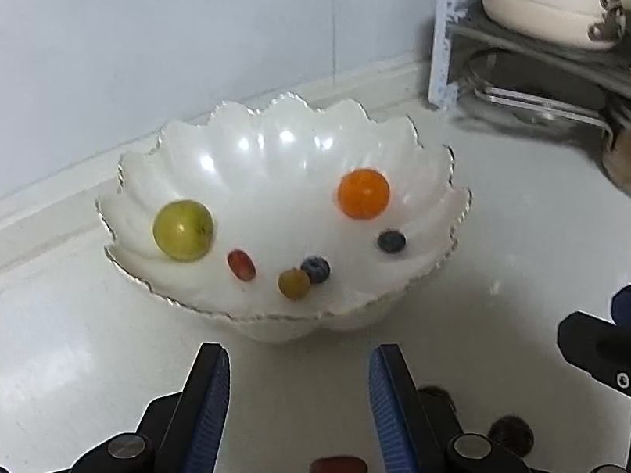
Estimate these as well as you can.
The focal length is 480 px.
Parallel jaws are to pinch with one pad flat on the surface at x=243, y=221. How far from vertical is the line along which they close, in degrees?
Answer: 3
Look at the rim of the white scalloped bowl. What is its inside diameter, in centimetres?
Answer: 26.5
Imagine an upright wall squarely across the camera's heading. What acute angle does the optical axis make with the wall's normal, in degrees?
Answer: 41
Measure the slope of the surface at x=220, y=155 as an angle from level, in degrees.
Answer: 52
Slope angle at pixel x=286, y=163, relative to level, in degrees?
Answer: 42
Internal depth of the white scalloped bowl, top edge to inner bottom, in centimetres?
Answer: 6.0
